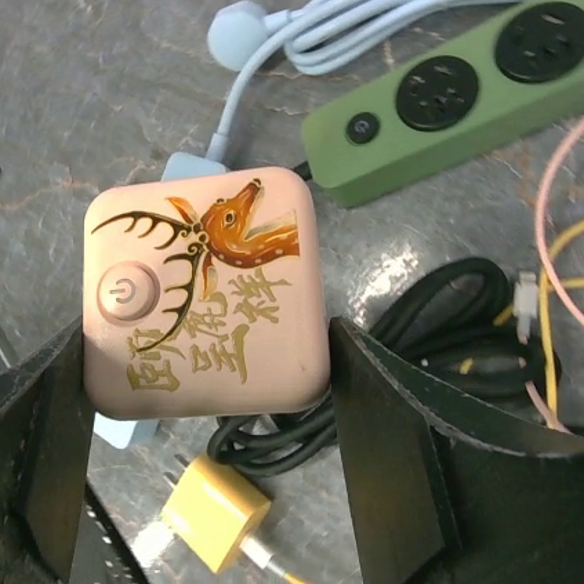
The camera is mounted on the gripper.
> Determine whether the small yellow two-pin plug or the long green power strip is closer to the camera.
long green power strip
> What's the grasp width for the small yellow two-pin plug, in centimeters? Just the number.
4
